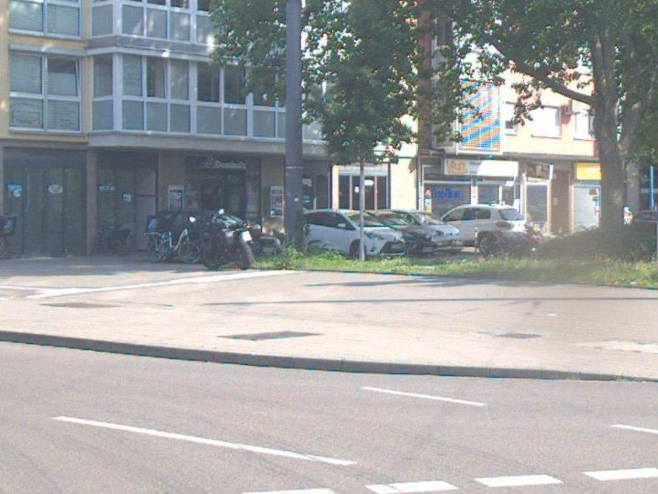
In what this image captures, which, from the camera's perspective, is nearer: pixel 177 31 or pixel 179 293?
pixel 179 293

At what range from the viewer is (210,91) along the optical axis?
43.2 metres

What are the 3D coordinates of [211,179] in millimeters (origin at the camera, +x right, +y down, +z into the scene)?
(-3996, -2236, 47025)

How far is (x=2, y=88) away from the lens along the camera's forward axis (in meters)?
39.3

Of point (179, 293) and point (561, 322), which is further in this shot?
point (179, 293)

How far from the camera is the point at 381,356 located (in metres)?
12.6

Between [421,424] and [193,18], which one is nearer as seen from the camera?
[421,424]

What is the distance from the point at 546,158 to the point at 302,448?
5087cm

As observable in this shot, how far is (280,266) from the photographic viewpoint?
2539 cm

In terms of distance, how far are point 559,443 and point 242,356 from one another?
5.22 metres

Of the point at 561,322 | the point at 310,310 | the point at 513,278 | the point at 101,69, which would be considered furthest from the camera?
the point at 101,69

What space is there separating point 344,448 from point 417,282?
14151 mm

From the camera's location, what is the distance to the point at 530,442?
7682 mm

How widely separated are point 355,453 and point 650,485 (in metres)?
1.63

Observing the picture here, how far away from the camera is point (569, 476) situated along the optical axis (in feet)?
21.5

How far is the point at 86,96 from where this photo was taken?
4143cm

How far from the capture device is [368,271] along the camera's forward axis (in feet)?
78.1

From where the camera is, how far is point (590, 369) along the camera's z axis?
11.5 metres

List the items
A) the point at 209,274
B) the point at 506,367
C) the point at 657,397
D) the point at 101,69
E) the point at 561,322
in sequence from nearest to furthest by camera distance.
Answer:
1. the point at 657,397
2. the point at 506,367
3. the point at 561,322
4. the point at 209,274
5. the point at 101,69

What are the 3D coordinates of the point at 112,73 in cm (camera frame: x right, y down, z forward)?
(-639, -489, 4065)

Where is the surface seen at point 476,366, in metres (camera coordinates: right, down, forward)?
(1.27, 0.98, 11.68)

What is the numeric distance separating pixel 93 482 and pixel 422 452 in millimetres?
1796

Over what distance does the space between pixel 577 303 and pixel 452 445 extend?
10.9m
